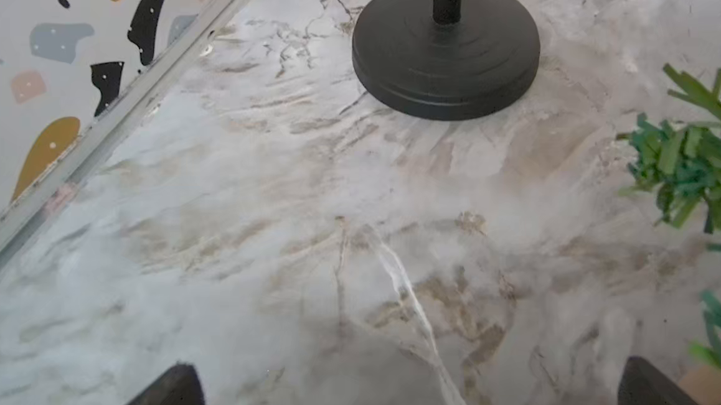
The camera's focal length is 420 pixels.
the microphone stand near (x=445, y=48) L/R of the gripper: right
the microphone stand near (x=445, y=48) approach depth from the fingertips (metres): 0.174
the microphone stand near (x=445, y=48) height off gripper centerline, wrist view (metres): up by 0.027
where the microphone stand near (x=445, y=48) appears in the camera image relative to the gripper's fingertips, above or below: above
